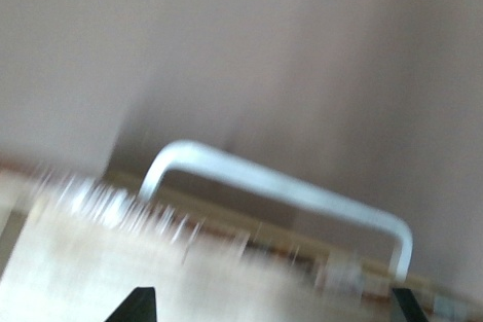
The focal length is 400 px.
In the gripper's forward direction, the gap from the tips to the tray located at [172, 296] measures 8.4 cm.
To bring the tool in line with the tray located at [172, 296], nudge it left.
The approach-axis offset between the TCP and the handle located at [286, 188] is 22.3 cm.
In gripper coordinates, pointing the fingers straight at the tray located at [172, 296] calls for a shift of 7.1 cm to the left and 4.0 cm down.
